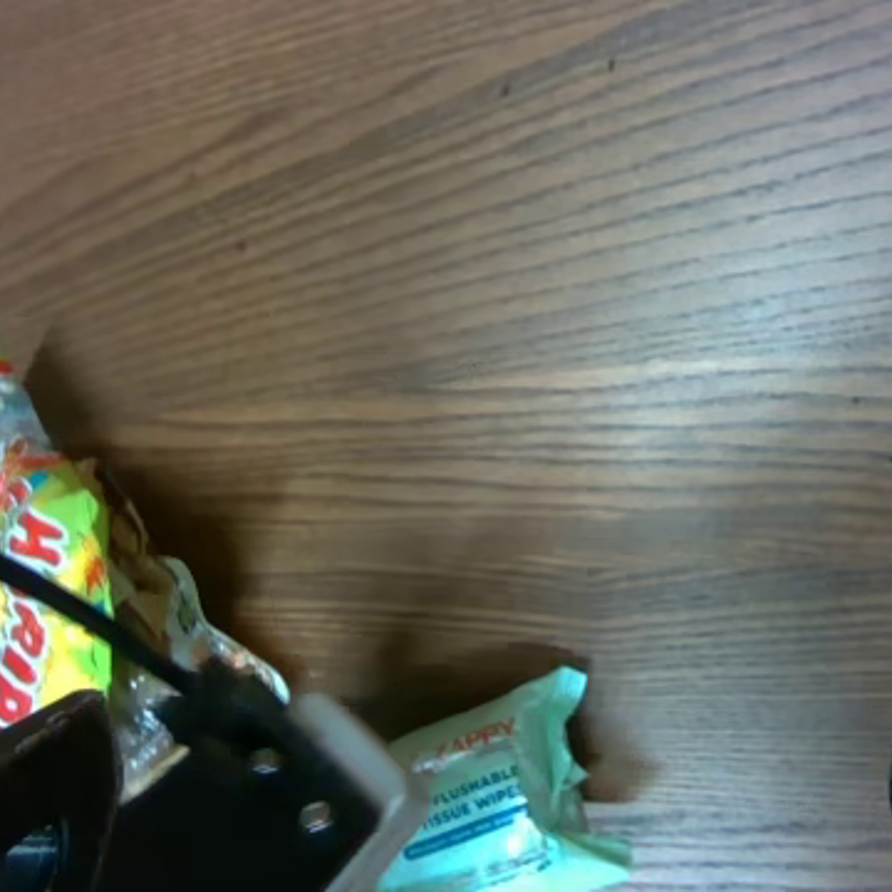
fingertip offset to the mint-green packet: Right by 0.001 m; down by 0.167 m; forward by 0.121 m.
